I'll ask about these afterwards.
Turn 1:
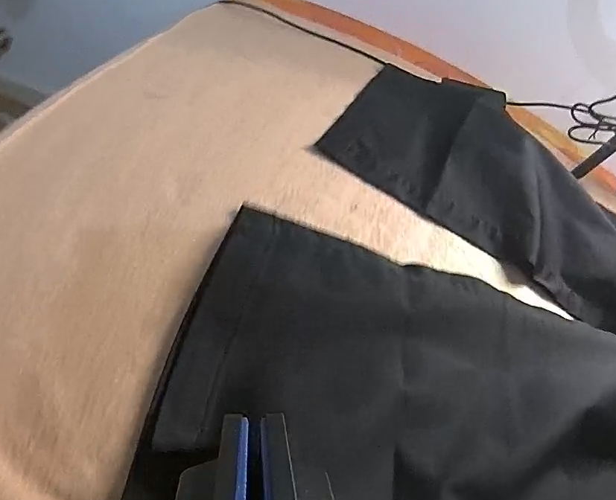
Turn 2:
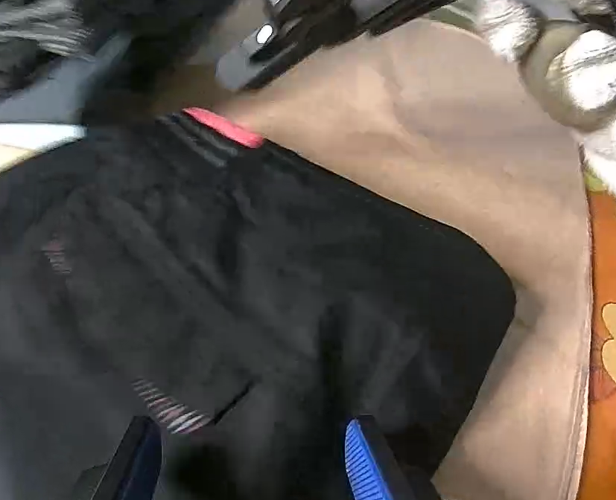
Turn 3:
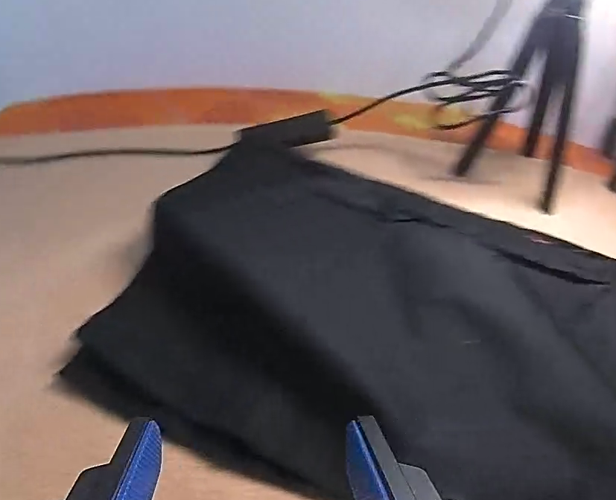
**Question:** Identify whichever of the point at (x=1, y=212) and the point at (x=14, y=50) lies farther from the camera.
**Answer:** the point at (x=14, y=50)

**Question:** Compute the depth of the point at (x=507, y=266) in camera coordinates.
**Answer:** roughly 265 mm

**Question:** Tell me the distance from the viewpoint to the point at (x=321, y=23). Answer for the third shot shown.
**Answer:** roughly 384 mm

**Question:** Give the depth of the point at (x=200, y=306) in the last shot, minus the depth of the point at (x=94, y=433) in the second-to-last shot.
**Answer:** 84 mm

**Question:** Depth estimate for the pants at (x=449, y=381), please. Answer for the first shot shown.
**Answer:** roughly 193 mm

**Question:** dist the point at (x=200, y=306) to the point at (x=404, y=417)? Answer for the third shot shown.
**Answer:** roughly 102 mm

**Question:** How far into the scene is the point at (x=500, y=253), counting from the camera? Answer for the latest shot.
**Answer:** roughly 276 mm

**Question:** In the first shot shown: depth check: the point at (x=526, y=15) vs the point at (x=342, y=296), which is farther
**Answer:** the point at (x=526, y=15)

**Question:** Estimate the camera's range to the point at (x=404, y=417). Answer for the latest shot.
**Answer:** roughly 169 mm

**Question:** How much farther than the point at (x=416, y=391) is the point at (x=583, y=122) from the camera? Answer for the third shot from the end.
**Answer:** roughly 218 mm

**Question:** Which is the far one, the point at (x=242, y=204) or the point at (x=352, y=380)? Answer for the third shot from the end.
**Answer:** the point at (x=242, y=204)

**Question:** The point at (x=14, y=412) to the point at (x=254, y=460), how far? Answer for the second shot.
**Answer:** roughly 81 mm

